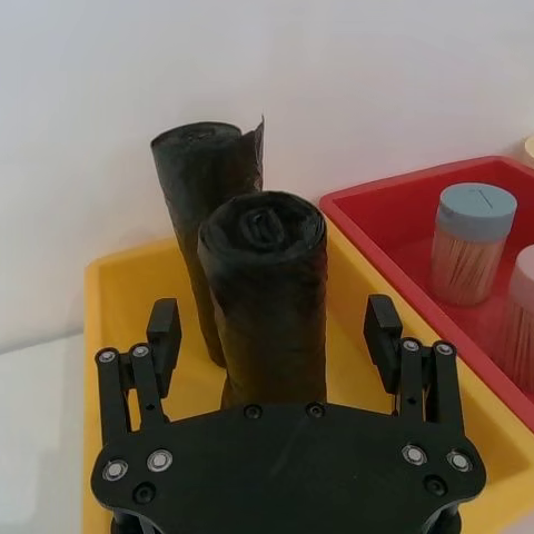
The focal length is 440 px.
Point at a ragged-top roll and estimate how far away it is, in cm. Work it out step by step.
Position in the image: (263, 244)
Edge pixels: (214, 301), (324, 294)
Size in pixels = √((324 − 214)² + (301 − 294)²) = 110 px
Physical size ≈ 4.2 cm
Depth = focal length × physical size ÷ size in pixels = 440 × 4.2 ÷ 110 = 16.8 cm
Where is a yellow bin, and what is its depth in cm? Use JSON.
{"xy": [126, 280], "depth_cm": 32.8}
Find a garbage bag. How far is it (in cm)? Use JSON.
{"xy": [208, 164], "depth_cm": 22.6}
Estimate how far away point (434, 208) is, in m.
0.41
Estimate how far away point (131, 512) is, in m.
0.09
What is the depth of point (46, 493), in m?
0.26
